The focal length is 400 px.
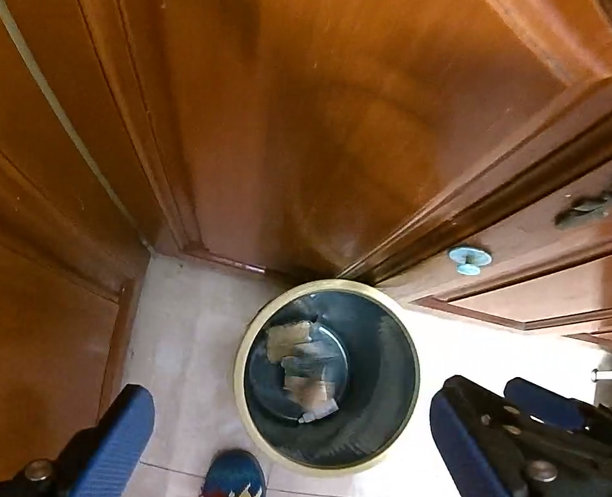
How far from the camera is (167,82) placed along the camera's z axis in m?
0.183

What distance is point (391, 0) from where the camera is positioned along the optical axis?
0.377ft

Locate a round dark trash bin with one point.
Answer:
(328, 377)

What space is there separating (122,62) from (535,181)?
0.229 m

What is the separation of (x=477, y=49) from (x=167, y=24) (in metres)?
0.125

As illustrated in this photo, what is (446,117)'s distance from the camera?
0.552 ft

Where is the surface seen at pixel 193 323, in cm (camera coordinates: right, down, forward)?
(-19.2, 12.6, 64.6)

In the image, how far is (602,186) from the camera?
173 millimetres

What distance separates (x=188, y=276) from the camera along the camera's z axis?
660mm

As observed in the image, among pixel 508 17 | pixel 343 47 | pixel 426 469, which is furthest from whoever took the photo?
pixel 426 469

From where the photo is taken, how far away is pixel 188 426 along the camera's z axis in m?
0.607

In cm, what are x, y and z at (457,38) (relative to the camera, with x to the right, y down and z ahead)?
(5.5, -7.8, 12.3)

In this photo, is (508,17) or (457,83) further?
(457,83)

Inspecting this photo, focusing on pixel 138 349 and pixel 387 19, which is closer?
pixel 387 19

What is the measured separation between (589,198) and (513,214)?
0.058 m

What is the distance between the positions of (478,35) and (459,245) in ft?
0.708

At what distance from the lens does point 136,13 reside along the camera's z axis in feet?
0.442

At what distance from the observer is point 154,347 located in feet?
2.041
